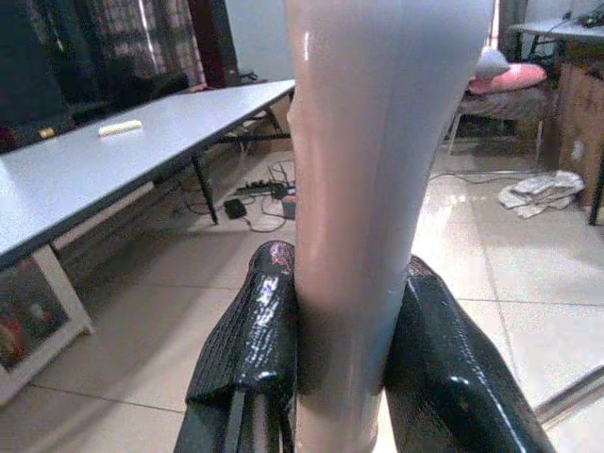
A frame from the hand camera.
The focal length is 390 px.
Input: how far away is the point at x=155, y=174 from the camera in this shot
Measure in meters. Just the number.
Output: 0.717
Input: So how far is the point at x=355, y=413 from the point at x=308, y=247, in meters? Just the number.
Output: 0.043
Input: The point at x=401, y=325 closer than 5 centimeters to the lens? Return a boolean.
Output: False
